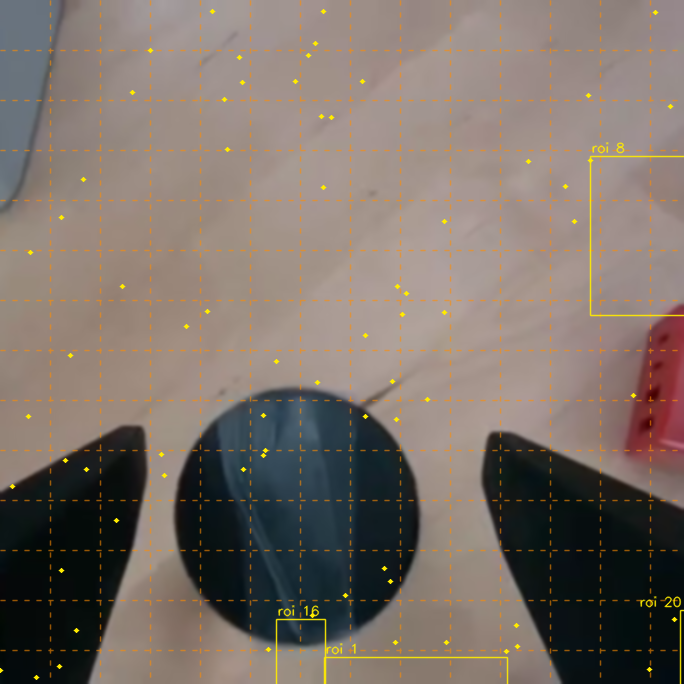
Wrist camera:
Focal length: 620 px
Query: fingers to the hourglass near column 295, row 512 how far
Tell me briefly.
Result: The hourglass near column 295, row 512 lies roughly 1.2 cm from the fingertips.
